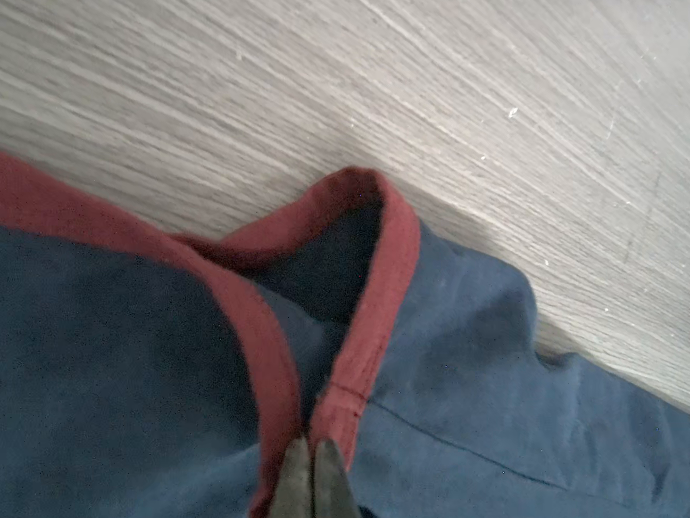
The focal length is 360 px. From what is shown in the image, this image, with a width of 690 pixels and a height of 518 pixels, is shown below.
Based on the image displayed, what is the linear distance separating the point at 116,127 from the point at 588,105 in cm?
23.1

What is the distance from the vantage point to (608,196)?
0.743ft

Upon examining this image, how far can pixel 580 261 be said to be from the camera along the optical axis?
21.7 cm

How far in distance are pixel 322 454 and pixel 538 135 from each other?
178 mm

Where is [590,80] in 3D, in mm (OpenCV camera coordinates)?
(130, -90, 210)

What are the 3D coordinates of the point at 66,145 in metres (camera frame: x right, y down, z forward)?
(-0.078, -0.030, 0.092)

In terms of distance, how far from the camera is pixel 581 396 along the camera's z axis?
0.724 feet

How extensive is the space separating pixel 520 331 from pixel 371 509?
100mm

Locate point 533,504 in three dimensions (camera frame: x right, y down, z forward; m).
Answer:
(0.092, 0.114, 0.188)

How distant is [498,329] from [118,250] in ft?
0.512

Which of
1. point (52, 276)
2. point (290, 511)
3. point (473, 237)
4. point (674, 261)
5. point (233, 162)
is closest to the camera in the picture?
point (290, 511)

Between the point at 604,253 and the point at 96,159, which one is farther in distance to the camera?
the point at 604,253

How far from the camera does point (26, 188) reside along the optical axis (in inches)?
3.34

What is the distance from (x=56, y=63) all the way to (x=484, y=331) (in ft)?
0.585

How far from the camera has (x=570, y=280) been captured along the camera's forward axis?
8.39 inches

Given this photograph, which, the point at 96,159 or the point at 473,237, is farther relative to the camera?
the point at 473,237

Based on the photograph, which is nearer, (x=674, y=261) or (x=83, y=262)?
(x=83, y=262)

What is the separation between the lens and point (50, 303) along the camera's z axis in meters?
0.089

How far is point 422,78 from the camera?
0.152 m

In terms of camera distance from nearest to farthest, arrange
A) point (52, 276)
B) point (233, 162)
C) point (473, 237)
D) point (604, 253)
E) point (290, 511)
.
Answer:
point (290, 511), point (52, 276), point (233, 162), point (473, 237), point (604, 253)

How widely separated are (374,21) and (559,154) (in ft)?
0.401

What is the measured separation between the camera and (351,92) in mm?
136

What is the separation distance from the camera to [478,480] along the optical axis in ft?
0.534
